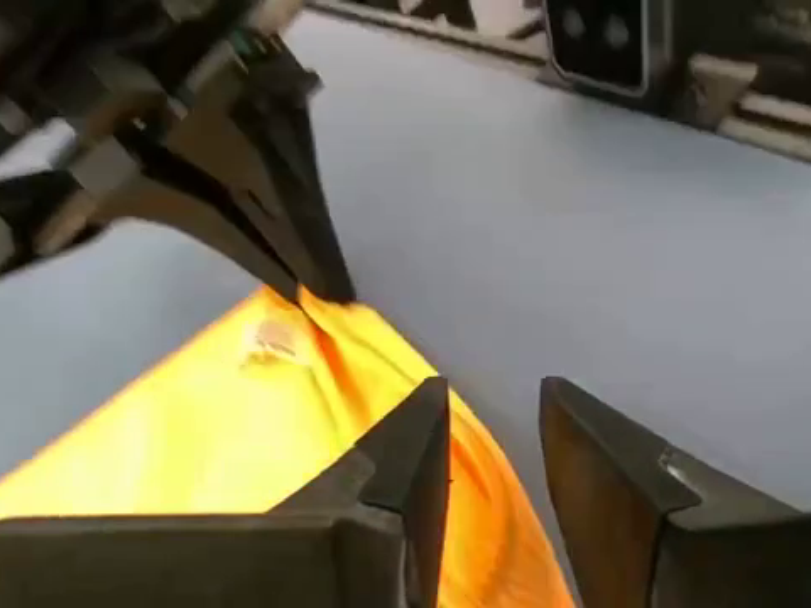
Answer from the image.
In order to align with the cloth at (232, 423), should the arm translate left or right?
Left.
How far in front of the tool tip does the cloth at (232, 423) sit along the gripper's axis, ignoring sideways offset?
6.1cm.
